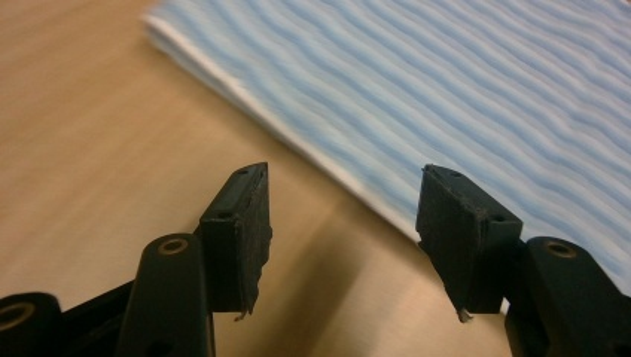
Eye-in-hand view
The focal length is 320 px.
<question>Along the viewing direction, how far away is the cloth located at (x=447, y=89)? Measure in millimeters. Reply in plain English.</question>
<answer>From where the picture was taken, the cloth located at (x=447, y=89) is about 182 millimetres away.</answer>
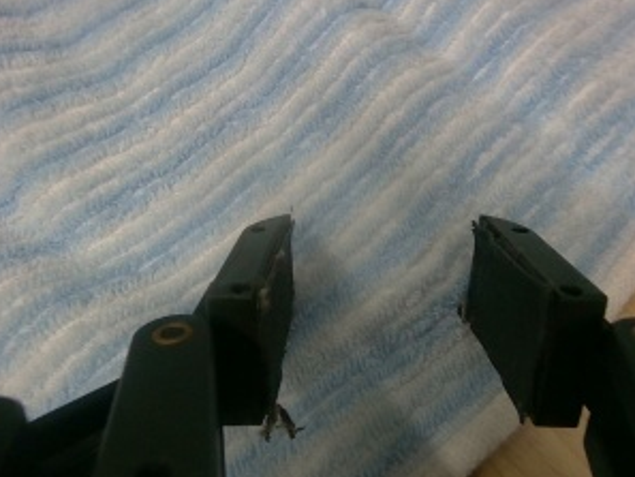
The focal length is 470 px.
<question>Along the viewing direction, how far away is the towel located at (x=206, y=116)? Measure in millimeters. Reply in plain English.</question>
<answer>From where the picture was taken, the towel located at (x=206, y=116) is about 135 millimetres away.</answer>
